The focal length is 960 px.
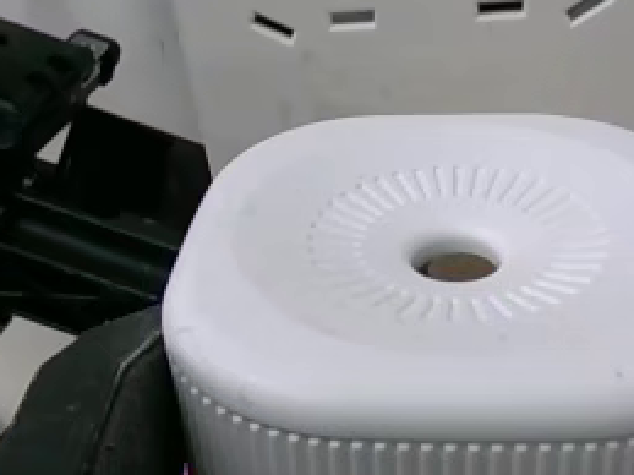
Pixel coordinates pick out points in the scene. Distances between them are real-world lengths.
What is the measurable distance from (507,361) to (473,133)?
0.044 meters

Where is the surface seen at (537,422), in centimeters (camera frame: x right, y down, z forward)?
(1.7, 1.5, 7.4)

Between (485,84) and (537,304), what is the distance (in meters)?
0.067

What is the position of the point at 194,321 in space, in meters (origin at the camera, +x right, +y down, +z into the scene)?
(-0.011, 0.008, 0.086)

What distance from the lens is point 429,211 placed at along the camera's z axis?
103 millimetres

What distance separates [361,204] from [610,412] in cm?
4.0

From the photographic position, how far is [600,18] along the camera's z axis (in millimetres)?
135

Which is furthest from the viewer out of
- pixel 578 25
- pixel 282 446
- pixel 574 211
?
pixel 578 25

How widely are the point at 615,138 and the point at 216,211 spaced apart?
0.159ft

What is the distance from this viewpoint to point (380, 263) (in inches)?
3.70

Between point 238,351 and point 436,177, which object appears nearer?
point 238,351

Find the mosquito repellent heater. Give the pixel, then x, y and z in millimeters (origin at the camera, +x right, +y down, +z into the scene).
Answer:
(461,375), at (12, 11, 76)

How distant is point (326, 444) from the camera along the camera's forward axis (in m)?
0.077

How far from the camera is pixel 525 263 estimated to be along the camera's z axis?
9.2cm

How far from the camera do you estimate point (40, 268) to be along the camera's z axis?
0.184 m

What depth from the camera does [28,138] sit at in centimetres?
18.5

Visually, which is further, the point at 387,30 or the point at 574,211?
the point at 387,30

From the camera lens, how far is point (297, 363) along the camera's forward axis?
7.9 cm
